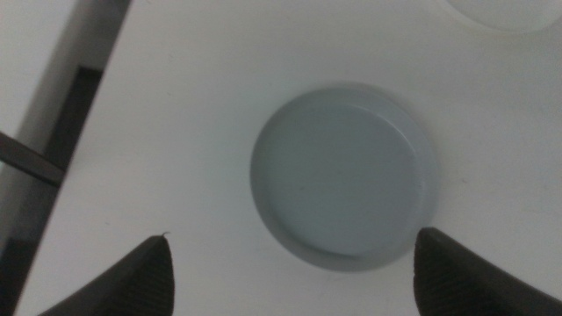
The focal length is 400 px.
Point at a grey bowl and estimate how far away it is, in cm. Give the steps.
Location: (344, 176)
Endpoints: (250, 179), (436, 179)
Size in pixels = 436 − 250 = 186 px
True size ≈ 18.6 cm
Depth = focal length × true size / size in pixels = 400 × 18.6 / 186 = 40.0 cm
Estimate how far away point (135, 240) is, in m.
0.36
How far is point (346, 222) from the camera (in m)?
0.38
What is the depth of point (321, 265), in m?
0.36
